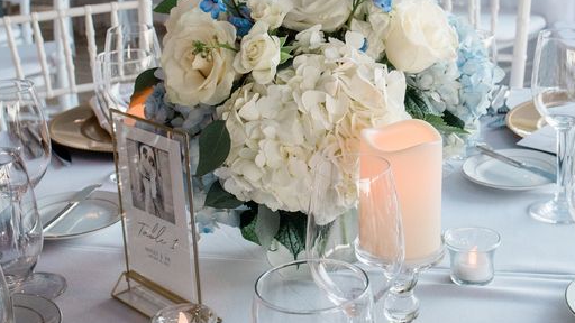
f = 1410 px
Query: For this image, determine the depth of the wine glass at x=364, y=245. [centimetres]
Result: Approximately 108.6 cm.
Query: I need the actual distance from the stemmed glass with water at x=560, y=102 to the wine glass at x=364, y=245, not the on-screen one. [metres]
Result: Approximately 0.435 m.
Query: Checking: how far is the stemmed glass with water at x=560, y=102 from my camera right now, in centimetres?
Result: Depth: 145.4 cm.
